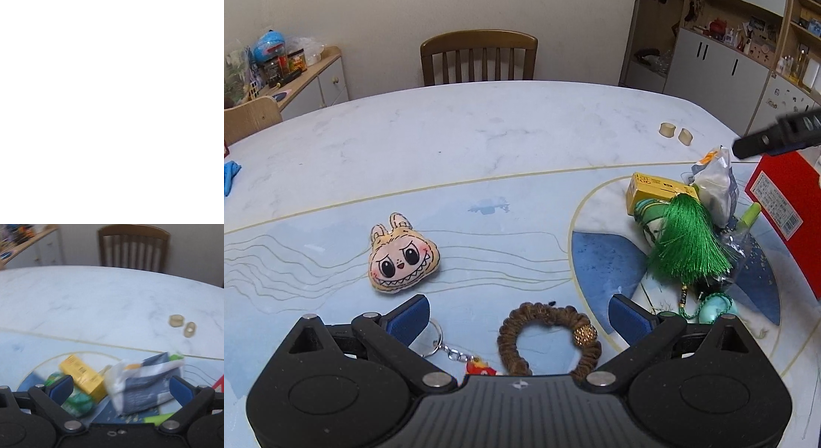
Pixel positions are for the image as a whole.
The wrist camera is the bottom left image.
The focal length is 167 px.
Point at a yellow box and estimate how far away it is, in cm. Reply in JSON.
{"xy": [83, 376], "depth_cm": 23.1}
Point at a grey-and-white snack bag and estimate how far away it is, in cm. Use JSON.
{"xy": [144, 382], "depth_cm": 20.4}
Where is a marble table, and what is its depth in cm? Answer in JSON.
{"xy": [103, 297], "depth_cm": 39.9}
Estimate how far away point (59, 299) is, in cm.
39.7
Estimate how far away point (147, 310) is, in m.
0.369
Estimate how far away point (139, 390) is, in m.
0.206
